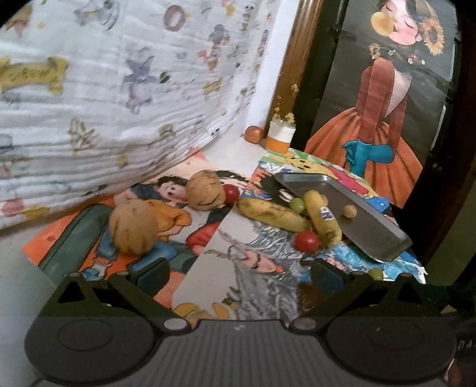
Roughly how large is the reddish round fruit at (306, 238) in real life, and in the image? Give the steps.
True span: about 2.8 cm
Endpoints: (306, 230), (306, 252)
Apparent span = 252 - 230 = 22 px
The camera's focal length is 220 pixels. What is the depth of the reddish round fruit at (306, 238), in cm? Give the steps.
Depth = focal length * true span / apparent span = 220 * 2.8 / 22 = 28.0 cm
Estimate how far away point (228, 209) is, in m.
0.319
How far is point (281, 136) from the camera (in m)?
0.657
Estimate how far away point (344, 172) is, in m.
0.723
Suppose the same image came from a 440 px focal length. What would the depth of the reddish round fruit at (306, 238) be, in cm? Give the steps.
Depth = focal length * true span / apparent span = 440 * 2.8 / 22 = 56.0 cm
